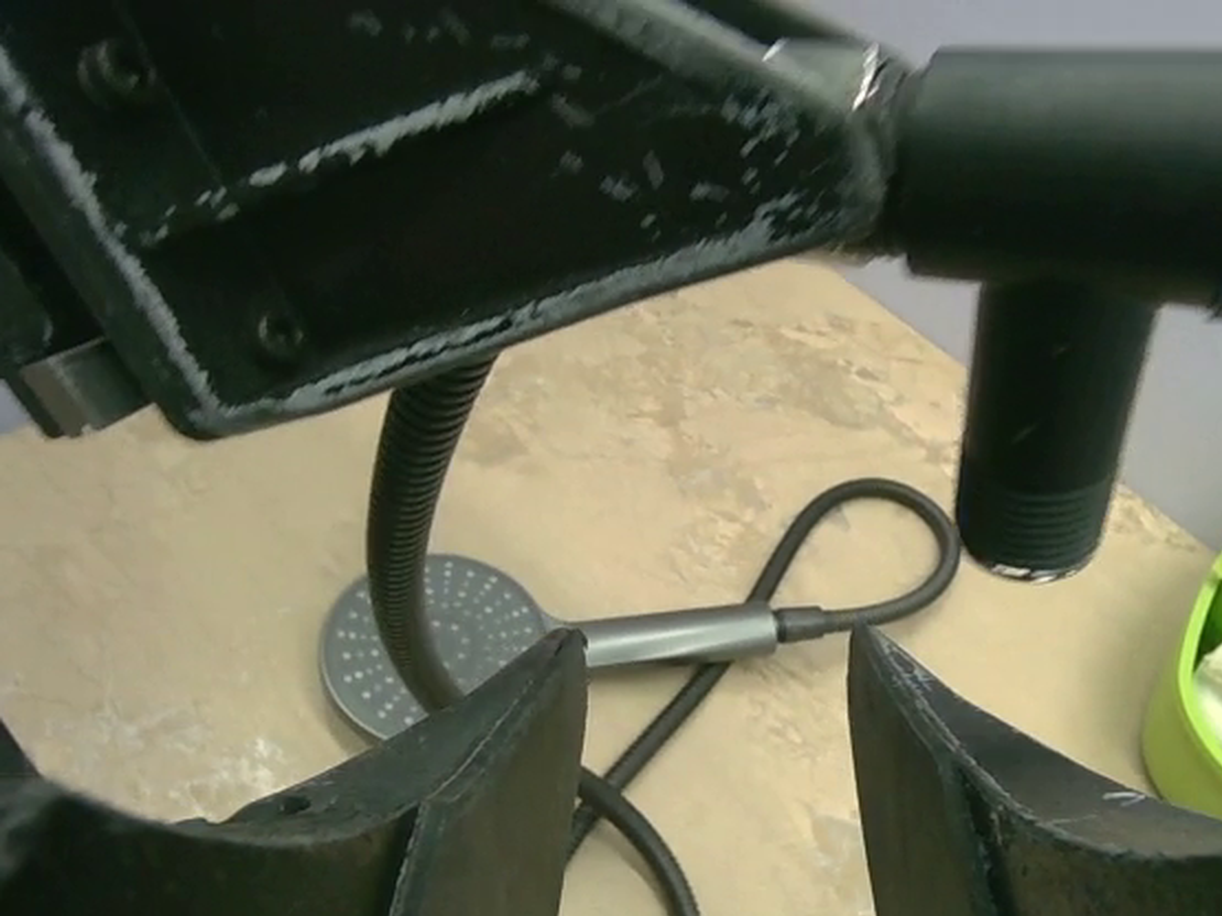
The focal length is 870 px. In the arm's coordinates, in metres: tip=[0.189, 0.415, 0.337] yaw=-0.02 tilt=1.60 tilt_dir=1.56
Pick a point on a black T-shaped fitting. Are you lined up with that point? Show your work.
Black T-shaped fitting: pixel (1102, 155)
Where the gripper would land if lowered vertically: (713, 645)
Gap right in the picture: about 0.017 m
Gap up in the picture: about -0.007 m, after correcting for the viewing angle (in raw pixels, the point is above the landing spot)
Picture right, in the arm's axes = (cos(yaw), sin(yaw)) = (cos(-0.02), sin(-0.02)) = (1.000, -0.020)
Picture up, in the arm's axes = (-sin(yaw), cos(yaw)) = (0.020, 1.000)
Move = gap right * picture right + gap up * picture up = 0.017 * (1.000, -0.020) + (-0.007) * (0.020, 1.000) = (0.017, -0.007) m
Target = tip + move = (0.189, 0.415) + (0.017, -0.007) = (0.206, 0.408) m
Length of the move = sqrt(0.017^2 + (-0.007)^2) = 0.018 m
Lined up (within 0.02 m)? 0.018 < 0.02, so yes
